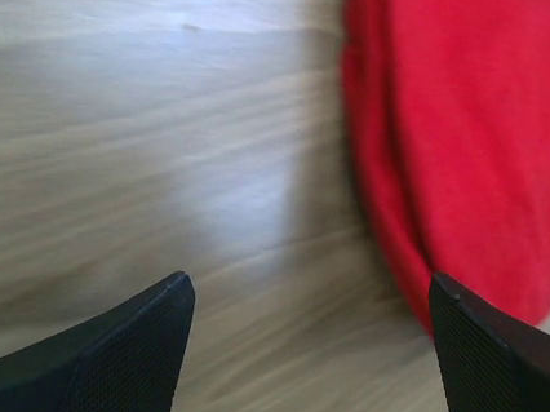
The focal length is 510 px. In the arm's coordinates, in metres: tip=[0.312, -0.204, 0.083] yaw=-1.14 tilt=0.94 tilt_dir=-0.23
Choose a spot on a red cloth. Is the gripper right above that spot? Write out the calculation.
Red cloth: at (468, 62)
Where the gripper would land: (203, 241)
Error right in the image ≈ 0.134 m
Error up in the image ≈ 0.076 m
Image right, in the arm's axes = (cos(yaw), sin(yaw)) = (cos(-1.14), sin(-1.14)) = (0.418, -0.909)
Image up, in the arm's axes = (-sin(yaw), cos(yaw)) = (0.909, 0.418)
Move = error right × image right + error up × image up = 0.134 × (0.418, -0.909) + 0.076 × (0.909, 0.418) = (0.125, -0.090) m
Goal = tip + move = (0.312, -0.204) + (0.125, -0.090) = (0.437, -0.294) m
Length of the move = √(0.125² + (-0.090)²) = 0.154 m
Lined up (within 0.02 m)? 0.154 ≥ 0.02, so no
